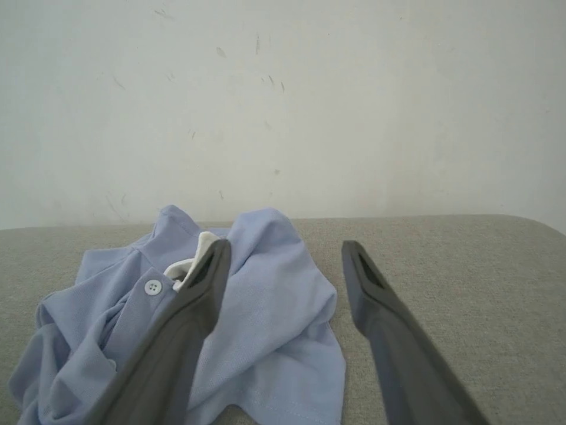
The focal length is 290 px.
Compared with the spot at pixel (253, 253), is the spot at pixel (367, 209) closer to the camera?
No
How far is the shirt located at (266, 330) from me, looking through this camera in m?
0.215
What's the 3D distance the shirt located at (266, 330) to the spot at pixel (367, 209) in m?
0.427
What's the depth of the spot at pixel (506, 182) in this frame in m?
0.526
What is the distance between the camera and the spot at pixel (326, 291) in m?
0.266
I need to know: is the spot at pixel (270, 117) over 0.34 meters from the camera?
Yes
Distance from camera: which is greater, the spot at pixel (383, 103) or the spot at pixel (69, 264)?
spot at pixel (383, 103)
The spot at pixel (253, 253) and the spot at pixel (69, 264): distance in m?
0.297
